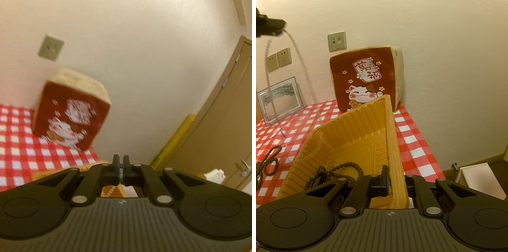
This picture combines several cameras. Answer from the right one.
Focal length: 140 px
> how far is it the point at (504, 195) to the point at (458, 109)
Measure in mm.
602 millimetres
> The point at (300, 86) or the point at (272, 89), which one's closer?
the point at (272, 89)
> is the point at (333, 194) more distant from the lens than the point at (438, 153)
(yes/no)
no
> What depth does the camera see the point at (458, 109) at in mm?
795 millimetres
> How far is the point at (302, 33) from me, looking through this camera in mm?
513 millimetres
